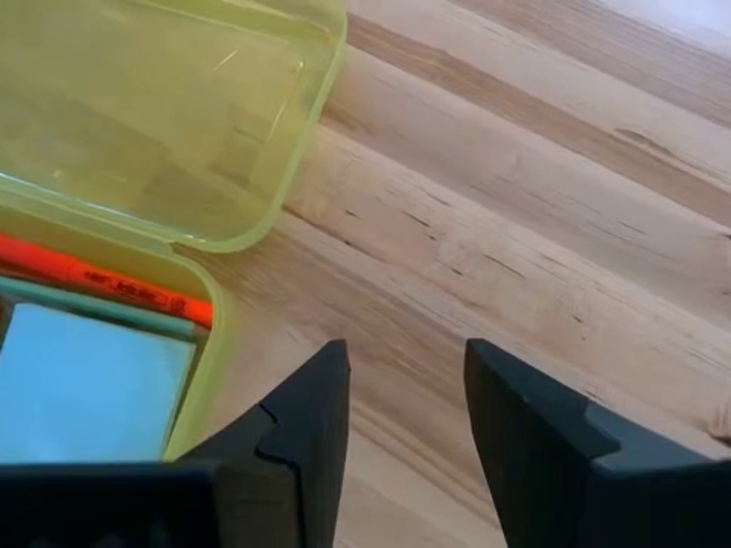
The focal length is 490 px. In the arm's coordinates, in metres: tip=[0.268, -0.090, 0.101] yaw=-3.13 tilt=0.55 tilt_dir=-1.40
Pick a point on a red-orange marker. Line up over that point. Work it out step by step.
Red-orange marker: pixel (17, 253)
Going straight down, the gripper lands at: (417, 362)
Error right in the image: about -0.187 m
Error up in the image: about 0.050 m
Image right, in the arm's axes = (cos(yaw), sin(yaw)) = (cos(-3.13), sin(-3.13)) = (-1.000, -0.012)
Image up, in the arm's axes = (-sin(yaw), cos(yaw)) = (0.012, -1.000)
Move = error right * image right + error up * image up = -0.187 * (-1.000, -0.012) + 0.050 * (0.012, -1.000) = (0.188, -0.048) m
New position = tip + move = (0.268, -0.090) + (0.188, -0.048) = (0.456, -0.138) m
Length of the move = sqrt(0.188^2 + (-0.048)^2) = 0.194 m
Lined up before moving (within 0.02 m)? 0.194 >= 0.02, so no
